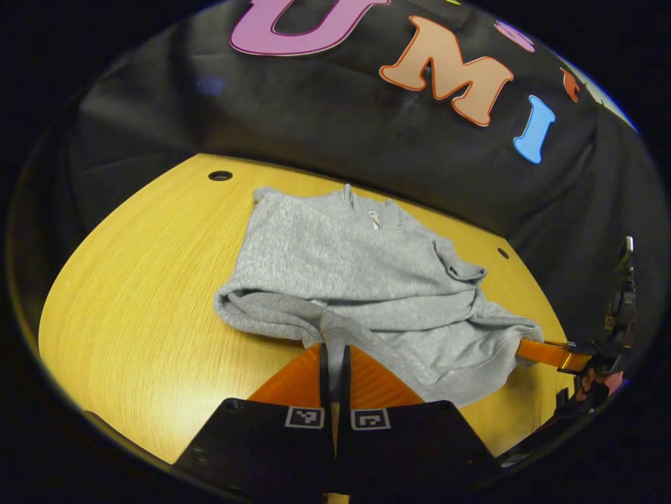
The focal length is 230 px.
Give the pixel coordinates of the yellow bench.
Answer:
(130,315)

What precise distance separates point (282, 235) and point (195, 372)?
19.5cm

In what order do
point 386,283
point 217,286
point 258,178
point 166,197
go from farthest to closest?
point 258,178 > point 166,197 > point 386,283 > point 217,286

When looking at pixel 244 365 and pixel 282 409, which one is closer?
pixel 282 409

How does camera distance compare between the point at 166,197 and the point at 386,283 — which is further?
the point at 166,197

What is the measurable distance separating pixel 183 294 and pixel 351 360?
19.9cm

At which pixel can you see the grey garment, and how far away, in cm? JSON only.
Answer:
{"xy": [354, 280], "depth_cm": 25.4}

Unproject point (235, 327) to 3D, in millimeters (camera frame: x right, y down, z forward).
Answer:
(-91, 78, 179)

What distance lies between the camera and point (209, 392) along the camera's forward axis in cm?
13.7

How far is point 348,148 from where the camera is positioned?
0.472 meters

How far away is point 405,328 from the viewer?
23.5 centimetres

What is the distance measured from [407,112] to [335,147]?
19.4 cm

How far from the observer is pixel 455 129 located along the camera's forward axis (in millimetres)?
412

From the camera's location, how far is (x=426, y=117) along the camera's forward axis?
0.397 metres

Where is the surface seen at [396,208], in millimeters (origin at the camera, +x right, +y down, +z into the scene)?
(131, -106, 462)

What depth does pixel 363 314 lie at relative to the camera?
0.237 m

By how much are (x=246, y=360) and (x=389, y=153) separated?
53.3cm

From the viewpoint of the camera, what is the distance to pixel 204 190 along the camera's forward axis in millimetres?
355

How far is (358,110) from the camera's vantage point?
39.7 cm
